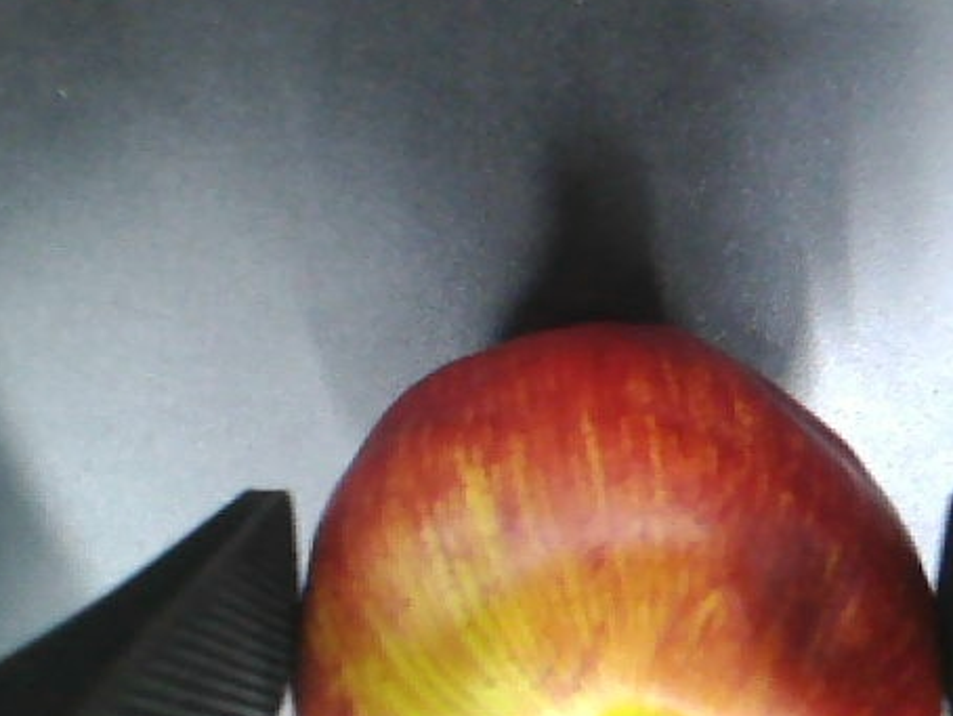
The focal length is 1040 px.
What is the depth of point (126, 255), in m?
0.17
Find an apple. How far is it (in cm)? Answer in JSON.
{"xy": [618, 603], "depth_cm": 9.6}
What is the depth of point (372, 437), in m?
0.12
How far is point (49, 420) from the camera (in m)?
0.18
